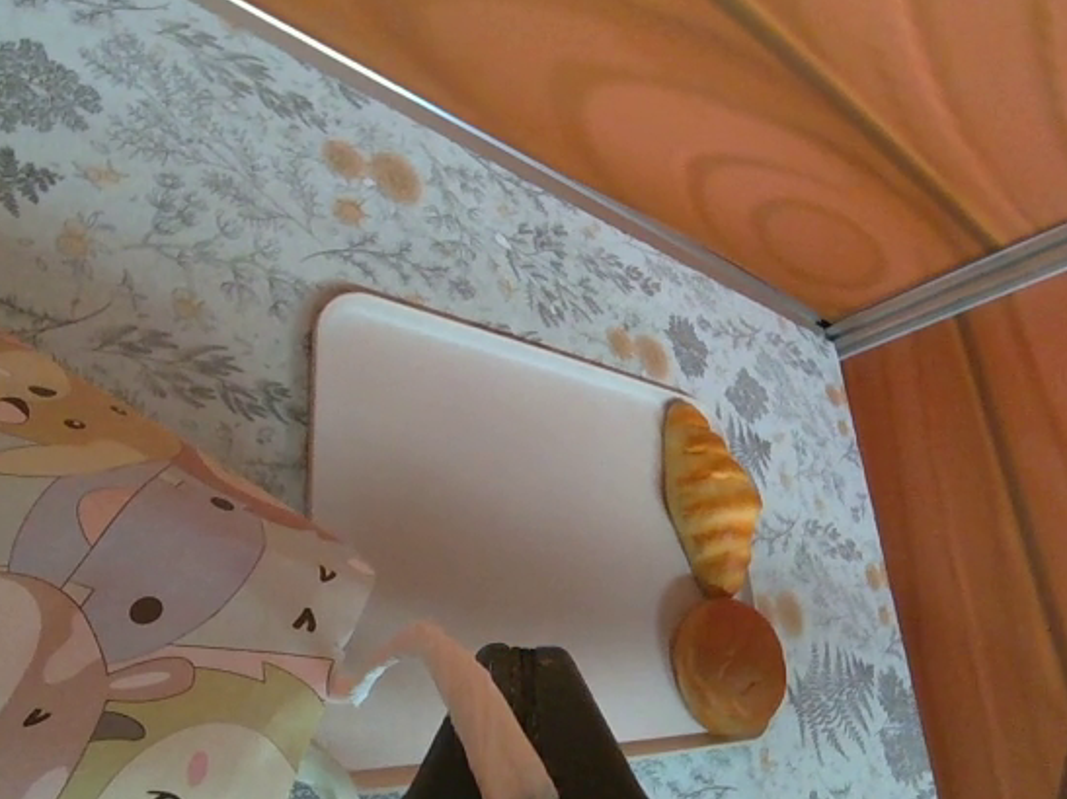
the brown round bun depth estimate: 0.51 meters
the brown round bun width, estimated: 0.08 meters
